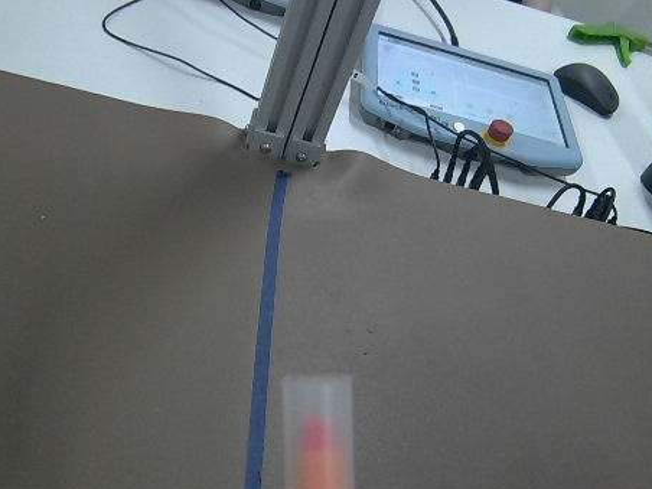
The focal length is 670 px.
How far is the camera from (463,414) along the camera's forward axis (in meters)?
0.472

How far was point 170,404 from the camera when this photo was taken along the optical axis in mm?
406

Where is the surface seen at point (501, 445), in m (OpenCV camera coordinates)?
(0.119, 0.137, 0.466)

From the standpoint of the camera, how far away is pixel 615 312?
595 mm

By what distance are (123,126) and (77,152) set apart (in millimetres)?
53

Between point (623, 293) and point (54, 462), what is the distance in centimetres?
49.2

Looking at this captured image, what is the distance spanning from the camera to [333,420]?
0.520ft

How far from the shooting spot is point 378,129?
0.853 metres

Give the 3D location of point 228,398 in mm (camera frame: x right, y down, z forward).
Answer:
(-62, 99, 422)

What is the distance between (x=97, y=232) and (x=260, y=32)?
21.35 inches

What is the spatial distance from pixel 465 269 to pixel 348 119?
34.1 cm

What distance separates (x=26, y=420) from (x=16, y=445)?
15 mm

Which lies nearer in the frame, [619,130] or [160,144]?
[160,144]

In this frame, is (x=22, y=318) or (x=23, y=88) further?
(x=23, y=88)

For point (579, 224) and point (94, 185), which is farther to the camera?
point (579, 224)

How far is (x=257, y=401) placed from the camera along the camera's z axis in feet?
1.401

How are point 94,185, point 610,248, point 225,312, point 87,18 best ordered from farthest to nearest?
point 87,18 → point 610,248 → point 94,185 → point 225,312

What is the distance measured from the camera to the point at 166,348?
1.416 ft

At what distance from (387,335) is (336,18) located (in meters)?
0.237

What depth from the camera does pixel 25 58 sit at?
74.6 centimetres

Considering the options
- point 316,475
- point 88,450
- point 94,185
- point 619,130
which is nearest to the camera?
point 316,475

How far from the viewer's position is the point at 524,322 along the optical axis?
0.552m

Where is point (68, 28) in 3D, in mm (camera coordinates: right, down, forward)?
(-317, -267, 807)
